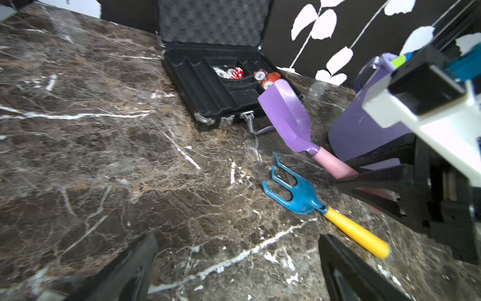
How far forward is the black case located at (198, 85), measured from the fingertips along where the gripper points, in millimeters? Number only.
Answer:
290
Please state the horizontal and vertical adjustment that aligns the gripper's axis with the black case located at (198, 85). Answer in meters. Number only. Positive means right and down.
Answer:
-0.076, -0.036
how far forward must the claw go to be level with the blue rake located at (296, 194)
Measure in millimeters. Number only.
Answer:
152
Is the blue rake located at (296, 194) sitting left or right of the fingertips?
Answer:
right
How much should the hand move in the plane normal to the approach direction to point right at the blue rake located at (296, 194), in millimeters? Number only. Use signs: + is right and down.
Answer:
100, 104
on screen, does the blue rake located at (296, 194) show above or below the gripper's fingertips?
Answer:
above
